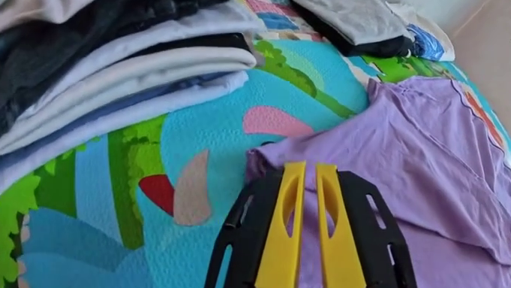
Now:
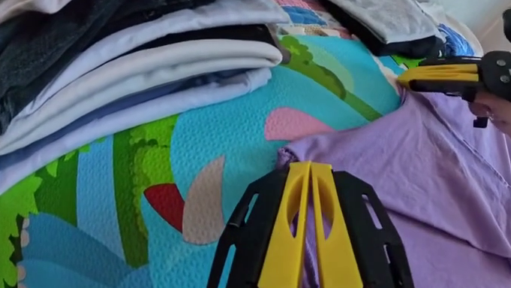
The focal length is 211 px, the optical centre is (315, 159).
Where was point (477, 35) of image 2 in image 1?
[448, 33]
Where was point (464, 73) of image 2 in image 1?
moved
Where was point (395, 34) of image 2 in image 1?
[364, 35]
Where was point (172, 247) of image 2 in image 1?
[165, 229]
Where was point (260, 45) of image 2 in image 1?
[236, 51]
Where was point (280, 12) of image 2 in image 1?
[254, 21]
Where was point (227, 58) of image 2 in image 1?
[209, 63]
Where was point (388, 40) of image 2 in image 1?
[356, 41]
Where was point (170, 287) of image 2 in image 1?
[164, 267]
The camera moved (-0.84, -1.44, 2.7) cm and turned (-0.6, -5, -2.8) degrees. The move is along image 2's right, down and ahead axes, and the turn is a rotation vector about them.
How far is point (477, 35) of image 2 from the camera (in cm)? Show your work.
Match in image 1: (448, 33)
Lens distortion: too large to triangulate
Depth ≈ 118.7 cm
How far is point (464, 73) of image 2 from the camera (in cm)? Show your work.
Match in image 1: it moved, so can't triangulate
Depth ≈ 23.5 cm
